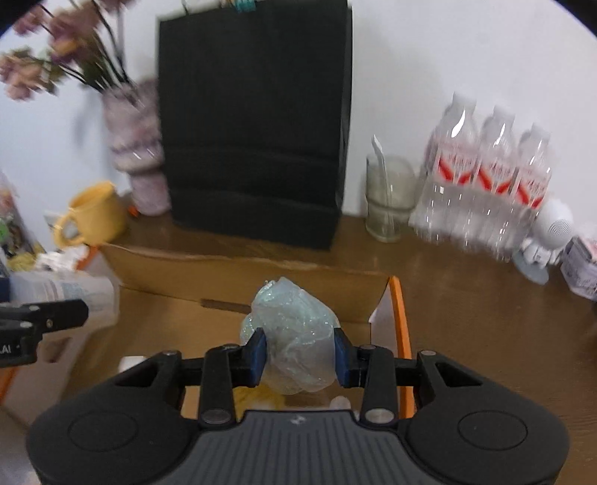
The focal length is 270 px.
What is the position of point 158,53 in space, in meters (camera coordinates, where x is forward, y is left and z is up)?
(0.247, 0.184, 0.284)

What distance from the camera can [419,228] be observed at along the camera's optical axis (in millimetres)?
402

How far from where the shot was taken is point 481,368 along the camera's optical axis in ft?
0.769

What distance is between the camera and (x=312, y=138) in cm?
28.2

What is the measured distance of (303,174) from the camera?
0.315m

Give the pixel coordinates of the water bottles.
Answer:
(485, 175)

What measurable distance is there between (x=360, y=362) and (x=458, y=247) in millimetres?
377

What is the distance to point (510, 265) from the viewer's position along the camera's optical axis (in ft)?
1.182

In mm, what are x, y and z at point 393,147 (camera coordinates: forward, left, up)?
(369, -141, 182)

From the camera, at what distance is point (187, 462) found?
40mm

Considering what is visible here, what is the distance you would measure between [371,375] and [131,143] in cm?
44.6

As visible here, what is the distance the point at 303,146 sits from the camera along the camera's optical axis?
0.292 m

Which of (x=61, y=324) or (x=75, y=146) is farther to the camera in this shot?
(x=75, y=146)

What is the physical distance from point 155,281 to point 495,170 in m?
0.452

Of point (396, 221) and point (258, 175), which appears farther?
point (396, 221)

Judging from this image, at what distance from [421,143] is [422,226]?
128 millimetres

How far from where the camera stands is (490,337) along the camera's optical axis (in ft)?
0.864

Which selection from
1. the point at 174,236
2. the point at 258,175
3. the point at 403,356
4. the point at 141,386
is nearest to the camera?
the point at 141,386
